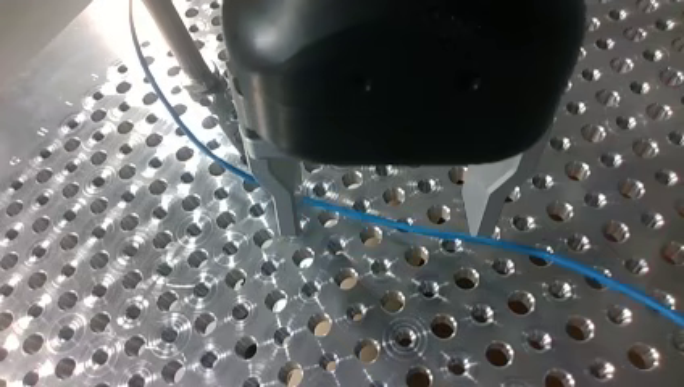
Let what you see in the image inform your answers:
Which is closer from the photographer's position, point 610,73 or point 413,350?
point 413,350

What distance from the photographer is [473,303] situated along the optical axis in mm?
176

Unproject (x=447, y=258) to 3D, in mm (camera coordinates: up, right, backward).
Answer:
(-19, 38, -185)

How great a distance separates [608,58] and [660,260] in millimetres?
95

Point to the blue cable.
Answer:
(450,236)

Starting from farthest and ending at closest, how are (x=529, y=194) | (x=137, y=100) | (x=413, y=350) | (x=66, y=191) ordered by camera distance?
(x=137, y=100)
(x=66, y=191)
(x=529, y=194)
(x=413, y=350)

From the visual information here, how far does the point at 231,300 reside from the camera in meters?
0.192

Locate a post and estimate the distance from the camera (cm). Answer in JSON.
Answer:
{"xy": [173, 41], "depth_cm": 22.1}

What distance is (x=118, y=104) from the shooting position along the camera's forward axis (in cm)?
25.5

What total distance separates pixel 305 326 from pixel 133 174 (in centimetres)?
11.5

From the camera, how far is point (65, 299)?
0.206 m

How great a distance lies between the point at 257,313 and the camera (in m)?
0.188

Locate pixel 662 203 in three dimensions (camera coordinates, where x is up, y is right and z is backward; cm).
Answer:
(0.2, 11.6, -18.1)

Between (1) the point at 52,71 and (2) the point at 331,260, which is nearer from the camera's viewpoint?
(2) the point at 331,260

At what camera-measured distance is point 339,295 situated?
0.186 metres

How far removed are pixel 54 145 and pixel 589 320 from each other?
9.99 inches

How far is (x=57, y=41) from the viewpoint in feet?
0.948

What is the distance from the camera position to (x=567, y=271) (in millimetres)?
175

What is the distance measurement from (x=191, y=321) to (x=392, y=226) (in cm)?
8.7
